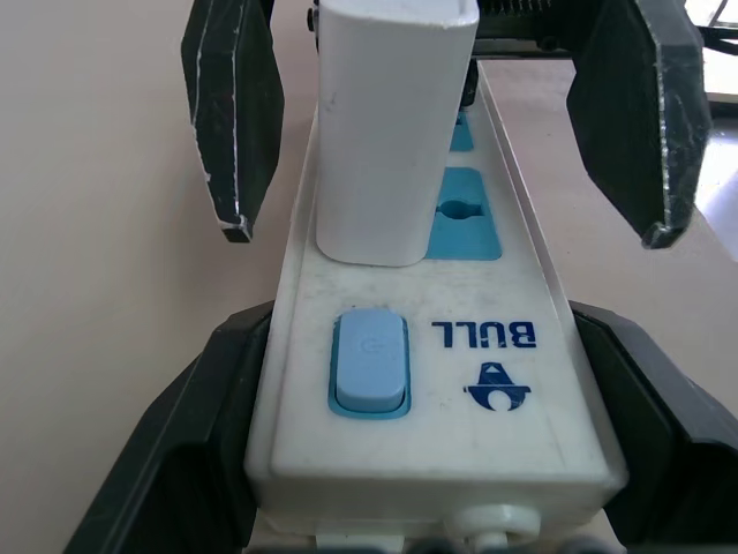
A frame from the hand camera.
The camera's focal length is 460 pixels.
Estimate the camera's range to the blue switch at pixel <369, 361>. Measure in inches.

2.9 inches

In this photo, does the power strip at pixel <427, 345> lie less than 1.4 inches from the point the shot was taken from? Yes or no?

No

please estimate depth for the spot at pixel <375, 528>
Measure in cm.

7.7 centimetres

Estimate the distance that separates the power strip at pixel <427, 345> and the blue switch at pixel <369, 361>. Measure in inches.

0.5 inches

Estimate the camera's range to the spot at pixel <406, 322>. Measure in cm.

8.4 centimetres

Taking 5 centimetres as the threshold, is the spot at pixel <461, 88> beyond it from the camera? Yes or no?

Yes

